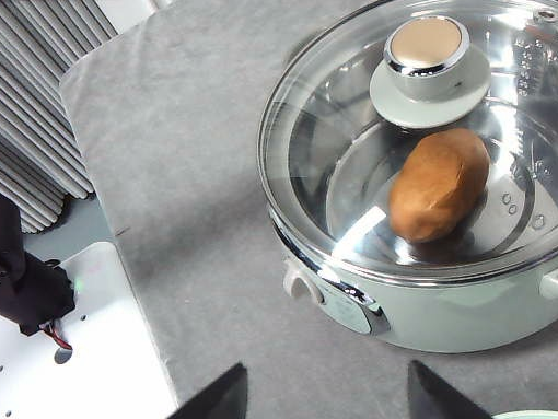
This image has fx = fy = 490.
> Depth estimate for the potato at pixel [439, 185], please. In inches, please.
13.2 in
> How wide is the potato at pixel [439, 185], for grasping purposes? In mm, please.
58 mm
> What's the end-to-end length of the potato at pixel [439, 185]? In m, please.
0.090 m
